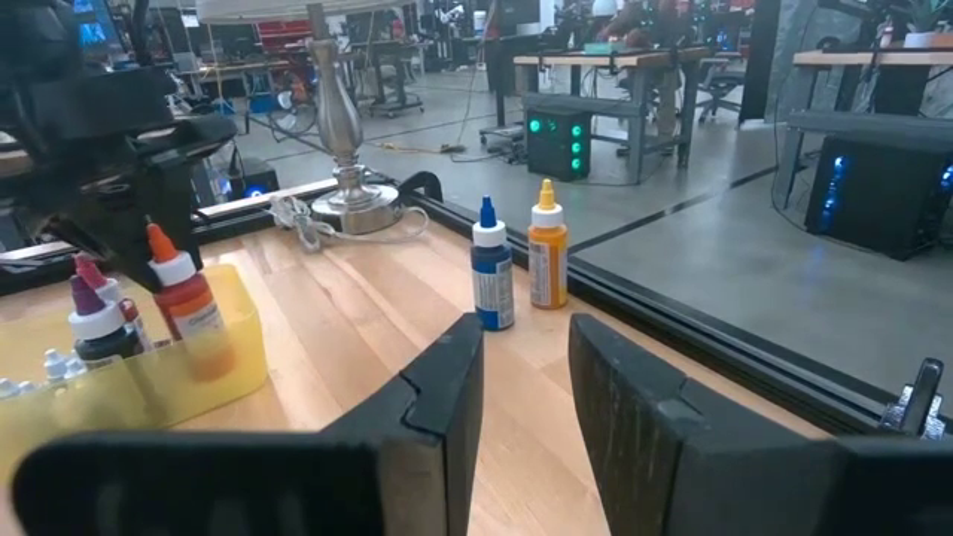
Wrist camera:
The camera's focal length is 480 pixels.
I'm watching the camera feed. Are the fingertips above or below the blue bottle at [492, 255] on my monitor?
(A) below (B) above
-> A
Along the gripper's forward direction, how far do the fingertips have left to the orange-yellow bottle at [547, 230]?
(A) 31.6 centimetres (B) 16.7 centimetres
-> A
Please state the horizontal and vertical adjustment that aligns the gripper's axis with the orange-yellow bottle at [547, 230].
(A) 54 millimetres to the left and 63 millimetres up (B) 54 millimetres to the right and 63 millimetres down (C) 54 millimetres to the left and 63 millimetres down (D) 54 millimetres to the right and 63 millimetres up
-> B
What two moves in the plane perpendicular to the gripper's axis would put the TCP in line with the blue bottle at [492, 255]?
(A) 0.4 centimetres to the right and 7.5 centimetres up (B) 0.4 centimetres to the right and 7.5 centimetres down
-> B
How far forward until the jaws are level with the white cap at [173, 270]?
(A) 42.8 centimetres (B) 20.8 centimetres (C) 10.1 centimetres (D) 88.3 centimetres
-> B
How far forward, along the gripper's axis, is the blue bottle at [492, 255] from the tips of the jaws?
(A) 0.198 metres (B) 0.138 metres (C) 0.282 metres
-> C
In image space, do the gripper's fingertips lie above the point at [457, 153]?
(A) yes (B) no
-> B
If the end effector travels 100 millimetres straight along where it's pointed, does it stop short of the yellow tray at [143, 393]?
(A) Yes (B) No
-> A
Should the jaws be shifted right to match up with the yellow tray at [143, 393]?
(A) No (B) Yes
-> A
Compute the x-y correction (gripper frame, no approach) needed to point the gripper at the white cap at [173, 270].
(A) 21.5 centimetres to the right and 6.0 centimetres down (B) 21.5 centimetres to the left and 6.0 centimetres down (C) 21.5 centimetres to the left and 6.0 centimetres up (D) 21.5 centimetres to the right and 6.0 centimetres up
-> B
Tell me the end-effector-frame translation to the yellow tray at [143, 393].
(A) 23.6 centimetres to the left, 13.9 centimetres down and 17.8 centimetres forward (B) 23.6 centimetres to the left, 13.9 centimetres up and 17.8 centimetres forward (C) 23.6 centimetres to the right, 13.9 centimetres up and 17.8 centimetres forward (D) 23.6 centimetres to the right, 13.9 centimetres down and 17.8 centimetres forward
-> A
